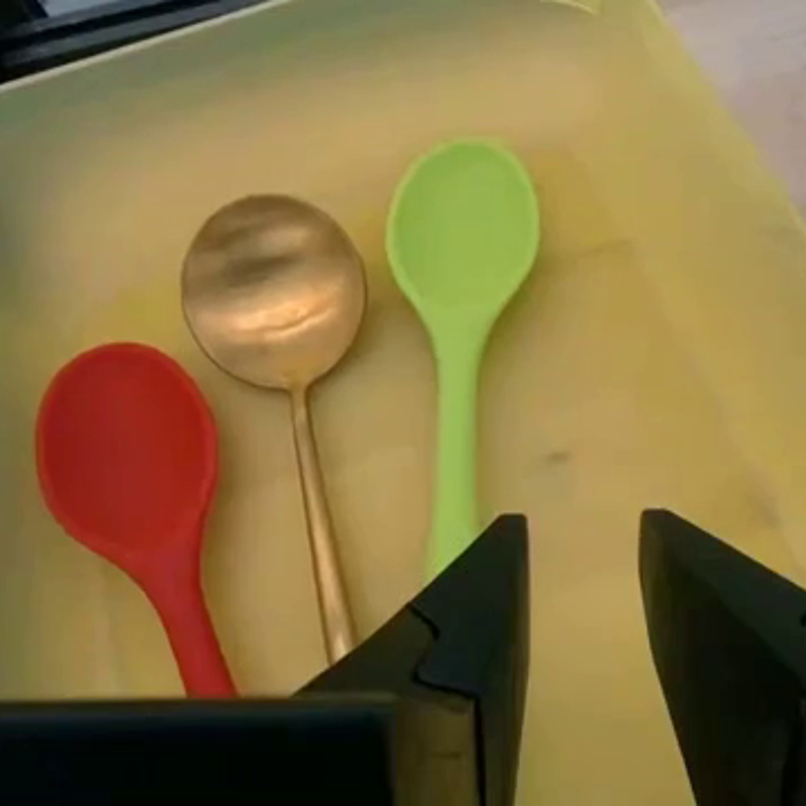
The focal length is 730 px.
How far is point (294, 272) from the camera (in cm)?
19.3
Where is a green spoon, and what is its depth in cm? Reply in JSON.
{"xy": [457, 247], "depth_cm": 18.9}
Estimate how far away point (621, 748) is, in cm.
15.9
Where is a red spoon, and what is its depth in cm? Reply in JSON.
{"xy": [135, 484], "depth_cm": 17.1}
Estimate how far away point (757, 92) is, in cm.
22.9
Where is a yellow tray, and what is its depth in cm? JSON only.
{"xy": [798, 404], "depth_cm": 18.6}
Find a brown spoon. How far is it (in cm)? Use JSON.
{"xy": [274, 283], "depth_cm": 19.2}
